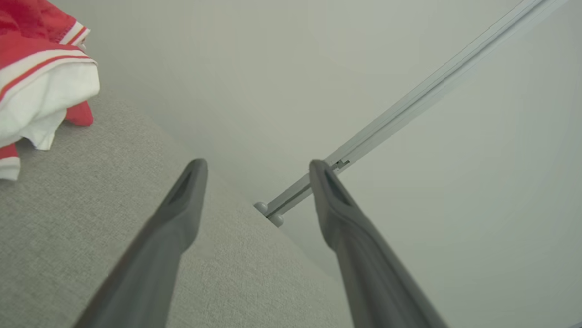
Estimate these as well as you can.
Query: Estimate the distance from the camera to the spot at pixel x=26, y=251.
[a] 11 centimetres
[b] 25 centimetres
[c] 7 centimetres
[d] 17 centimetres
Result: [d]
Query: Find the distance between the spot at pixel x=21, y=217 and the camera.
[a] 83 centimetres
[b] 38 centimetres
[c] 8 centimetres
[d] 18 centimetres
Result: [d]
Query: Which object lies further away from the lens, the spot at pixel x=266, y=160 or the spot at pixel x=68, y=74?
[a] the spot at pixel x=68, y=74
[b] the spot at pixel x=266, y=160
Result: [b]
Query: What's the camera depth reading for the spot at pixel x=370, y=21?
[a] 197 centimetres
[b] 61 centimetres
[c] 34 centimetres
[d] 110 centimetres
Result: [b]
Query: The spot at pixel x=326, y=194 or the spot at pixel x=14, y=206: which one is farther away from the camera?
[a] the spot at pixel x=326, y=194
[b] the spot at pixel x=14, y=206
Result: [b]
